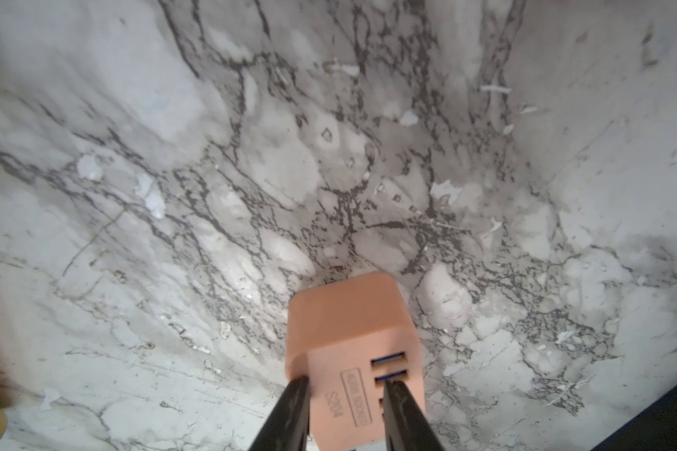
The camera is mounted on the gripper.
Query: How much distance separates the camera from the socket located at x=353, y=342, in inches? Roughly is fine.
Result: 4
